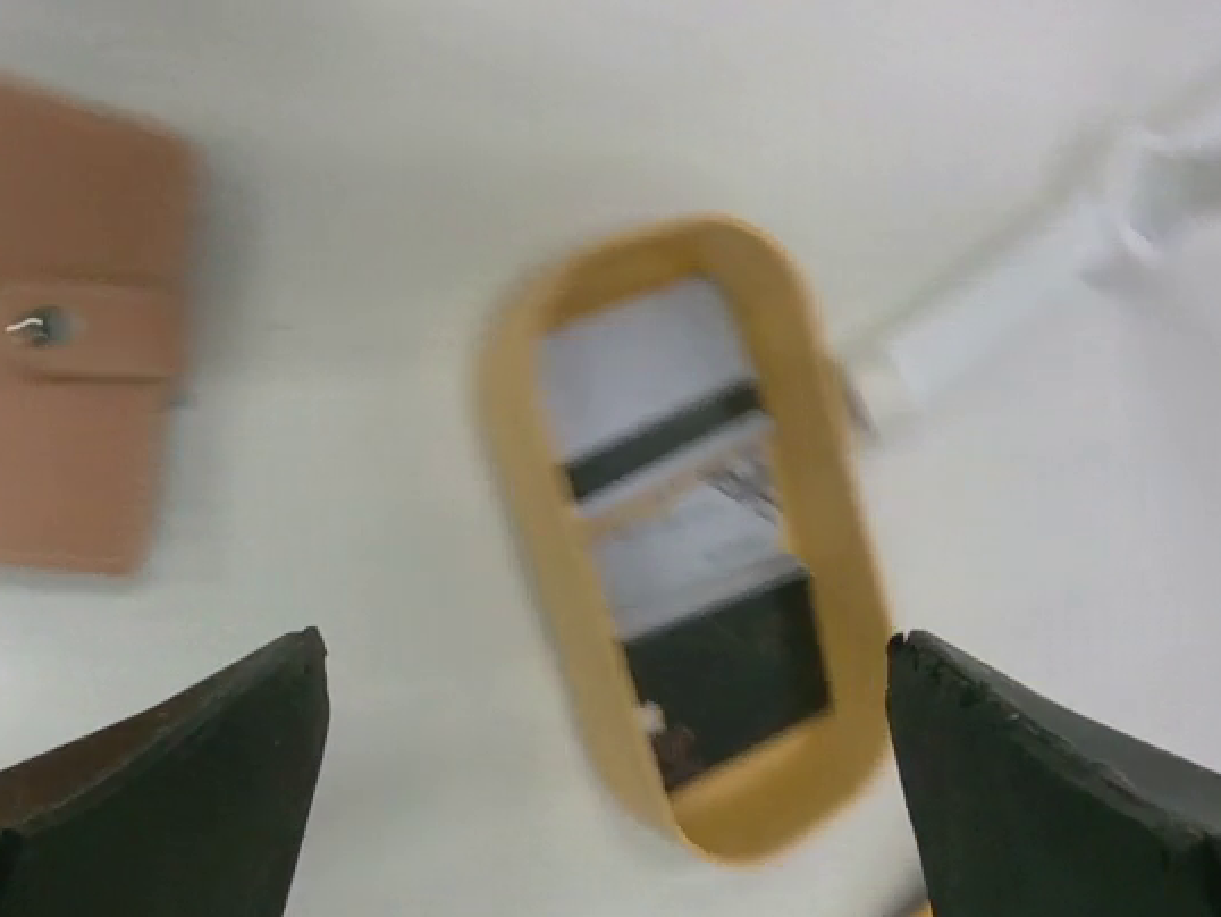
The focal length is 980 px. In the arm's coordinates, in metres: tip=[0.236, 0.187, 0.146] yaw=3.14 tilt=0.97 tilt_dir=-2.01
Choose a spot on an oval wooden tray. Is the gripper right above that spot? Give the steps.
Oval wooden tray: pixel (756, 802)
Spot straight below the gripper: (339, 581)
Gap right in the image ≈ 0.131 m
Gap up in the image ≈ -0.079 m
Image right, in the arm's axes = (cos(yaw), sin(yaw)) = (cos(3.14), sin(3.14)) = (-1.000, 0.002)
Image up, in the arm's axes = (-sin(yaw), cos(yaw)) = (-0.002, -1.000)
Move = gap right · image right + gap up · image up = 0.131 · (-1.000, 0.002) + (-0.079) · (-0.002, -1.000) = (-0.131, 0.079) m
New position = tip + move = (0.236, 0.187) + (-0.131, 0.079) = (0.105, 0.266) m
Length of the move = √((-0.131)² + 0.079²) = 0.153 m
Lined up (within 0.02 m)? 0.153 ≥ 0.02, so no
